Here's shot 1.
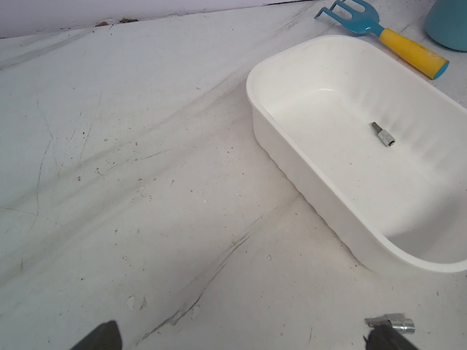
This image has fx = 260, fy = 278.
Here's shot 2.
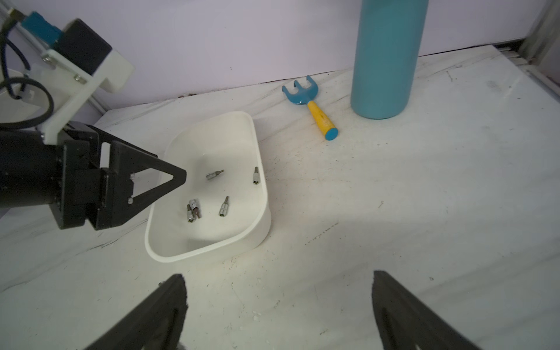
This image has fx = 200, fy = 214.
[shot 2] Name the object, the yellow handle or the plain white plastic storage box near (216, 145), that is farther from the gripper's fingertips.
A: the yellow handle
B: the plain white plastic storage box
B: the plain white plastic storage box
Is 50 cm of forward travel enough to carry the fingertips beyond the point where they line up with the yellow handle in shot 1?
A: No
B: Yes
B: Yes
